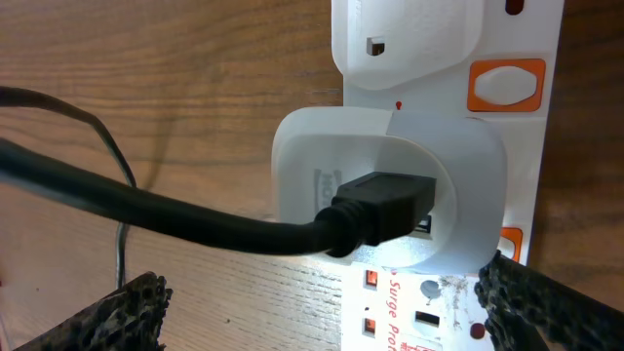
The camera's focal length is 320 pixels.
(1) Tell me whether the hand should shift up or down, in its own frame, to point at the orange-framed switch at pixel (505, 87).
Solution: Up.
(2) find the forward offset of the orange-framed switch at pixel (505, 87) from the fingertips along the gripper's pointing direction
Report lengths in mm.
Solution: 26 mm.
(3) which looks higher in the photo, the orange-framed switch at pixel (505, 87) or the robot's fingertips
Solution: The orange-framed switch at pixel (505, 87).
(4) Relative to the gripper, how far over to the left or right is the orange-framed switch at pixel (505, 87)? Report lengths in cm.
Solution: 6.0 cm right.
